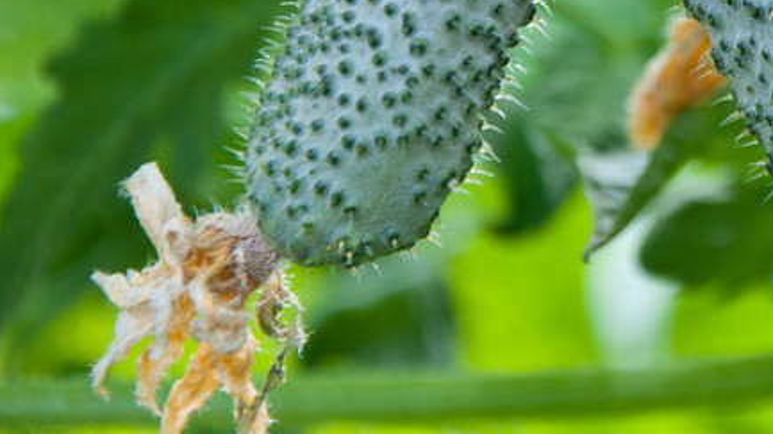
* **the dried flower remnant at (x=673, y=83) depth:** 15.1 in
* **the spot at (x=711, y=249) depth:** 19.3 in
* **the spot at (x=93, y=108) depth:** 19.2 in
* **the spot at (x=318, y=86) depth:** 11.8 in
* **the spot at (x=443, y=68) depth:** 11.9 in
